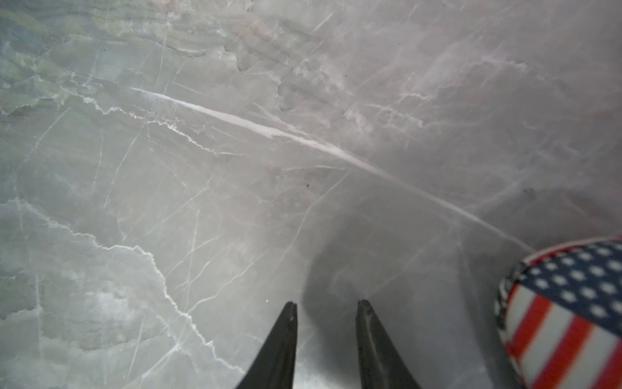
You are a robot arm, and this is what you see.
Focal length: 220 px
**Question:** What's the lateral misalignment of the marble at <249, 156> relative to the jaws? Use centimetres.
**Answer:** 4.2 cm left to line up with the marble at <249, 156>.

**Question:** Along the direction of approach, how far does the marble at <249, 156> lie ahead of the tips? Use centimetres.
**Answer:** Approx. 5.6 cm.

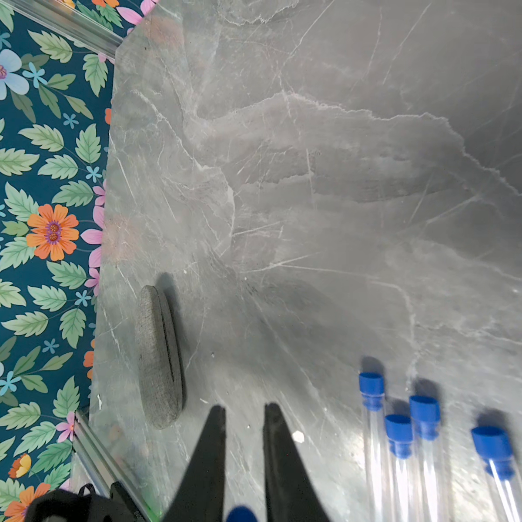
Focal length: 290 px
**Question:** What's the lateral misalignment of the blue stopper at <399, 425> relative to the jaws? Use centimetres.
**Answer:** 10.0 cm right to line up with the blue stopper at <399, 425>.

**Question:** Along the direction of approach, how far does the blue stopper at <399, 425> lie ahead of the tips? Use centimetres.
**Answer:** Approx. 5.7 cm.

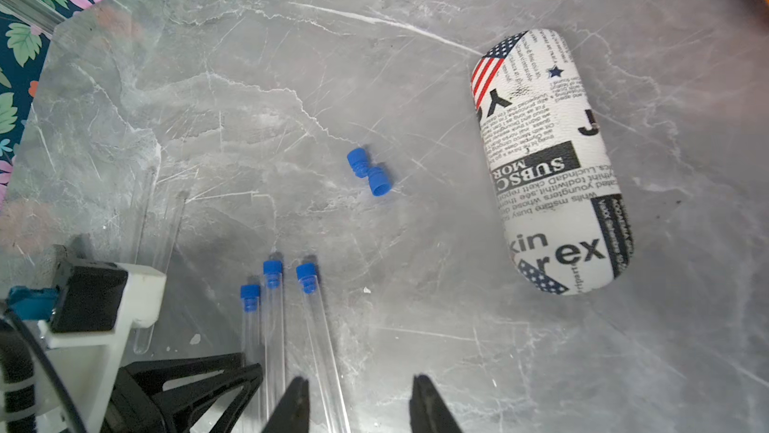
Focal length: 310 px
**Question:** What's the lateral misalignment of the marble at <272, 55> relative to the jaws? Use centimetres.
**Answer:** 8.9 cm left to line up with the marble at <272, 55>.

**Question:** Along the direction of approach, how far does the blue stopper at <356, 157> lie ahead of the tips? Use centimetres.
**Answer:** Approx. 18.6 cm.

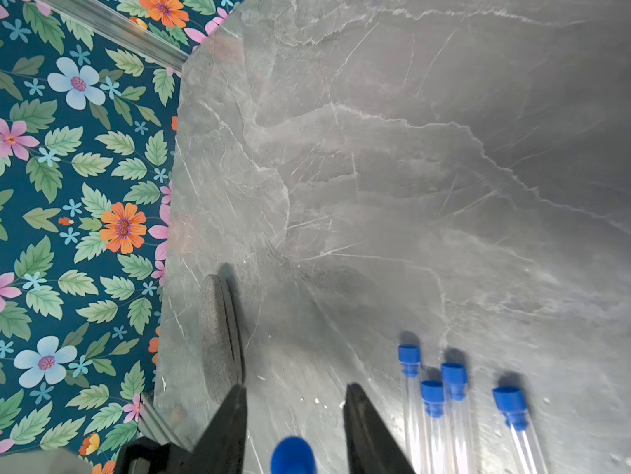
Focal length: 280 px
**Question:** What's the lateral misalignment of the blue stopper at <509, 398> relative to the jaws? Use centimetres.
**Answer:** 13.4 cm right to line up with the blue stopper at <509, 398>.

**Question:** Along the direction of approach, how far does the blue stopper at <509, 398> lie ahead of the tips? Use centimetres.
**Answer:** Approx. 4.9 cm.

